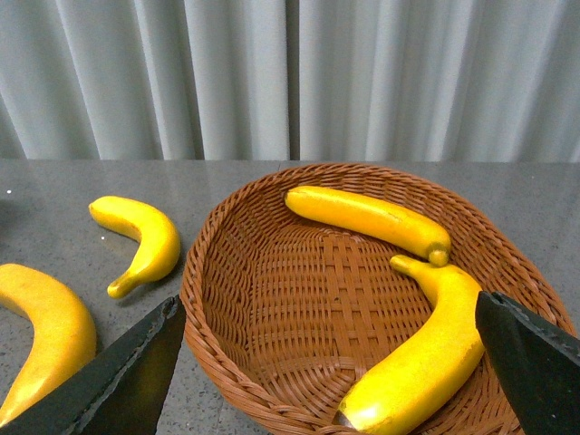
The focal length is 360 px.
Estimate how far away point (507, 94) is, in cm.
60.5
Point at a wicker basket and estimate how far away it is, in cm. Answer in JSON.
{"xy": [296, 303], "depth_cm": 31.1}
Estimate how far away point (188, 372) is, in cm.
26.3
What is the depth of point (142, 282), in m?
0.332
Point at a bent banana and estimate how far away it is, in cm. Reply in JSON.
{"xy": [381, 219], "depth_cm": 36.6}
